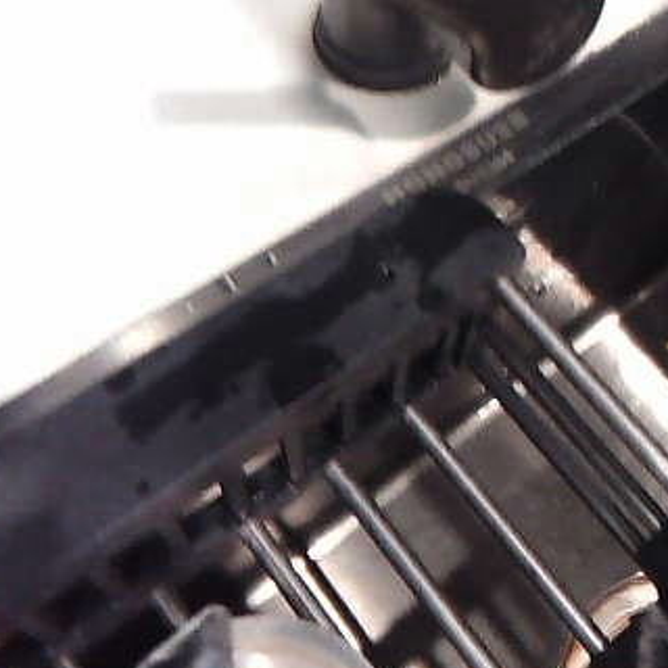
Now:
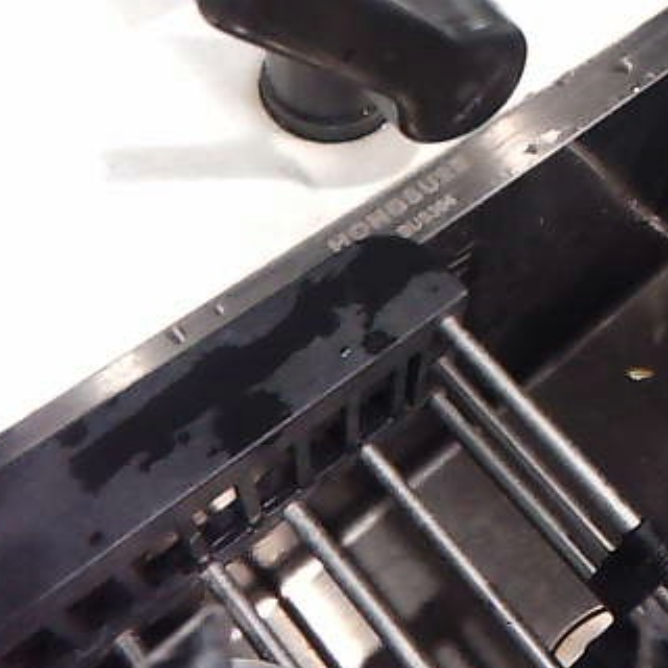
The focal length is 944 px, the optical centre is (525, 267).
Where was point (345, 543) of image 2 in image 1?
[381, 504]
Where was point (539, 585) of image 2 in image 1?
[570, 555]
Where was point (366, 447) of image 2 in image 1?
[409, 407]
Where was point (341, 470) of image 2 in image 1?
[384, 429]
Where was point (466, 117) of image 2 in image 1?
[538, 65]
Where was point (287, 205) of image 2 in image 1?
[340, 155]
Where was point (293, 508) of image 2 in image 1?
[332, 465]
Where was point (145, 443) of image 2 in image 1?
[194, 392]
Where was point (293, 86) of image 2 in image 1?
[350, 32]
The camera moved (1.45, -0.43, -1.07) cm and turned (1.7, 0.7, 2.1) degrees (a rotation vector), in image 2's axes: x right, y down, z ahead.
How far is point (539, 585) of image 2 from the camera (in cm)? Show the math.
Same point in image 1: (570, 555)
Lens distortion: small
Corrected for the turn = (570, 555) rotated by (-1.7, -0.7, -2.1) degrees = (570, 584)
Disparity in x = 570 − 539 = 31 px
Pixels from centre = 570 − 525 = 45 px
Depth = (focal length × move right − pixels from centre × move ahead) ÷ disparity = (944 × 1.45 − 45 × (-1.07)) ÷ 31 = (1368.8 − (-48.15)) ÷ 31 = 1416.95 ÷ 31 = 45.7 cm
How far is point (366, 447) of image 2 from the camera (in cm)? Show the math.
Same point in image 1: (409, 407)
Lens distortion: small
Corrected for the turn = (409, 407) rotated by (-1.7, -0.7, -2.1) degrees = (402, 440)
Disparity in x = 402 − 366 = 36 px
Pixels from centre = 402 − 525 = -123 px
Depth = (focal length × move right − pixels from centre × move ahead) ÷ disparity = (944 × 1.45 − (-123) × (-1.07)) ÷ 36 = (1368.8 − 131.61) ÷ 36 = 1237.19 ÷ 36 = 34.4 cm
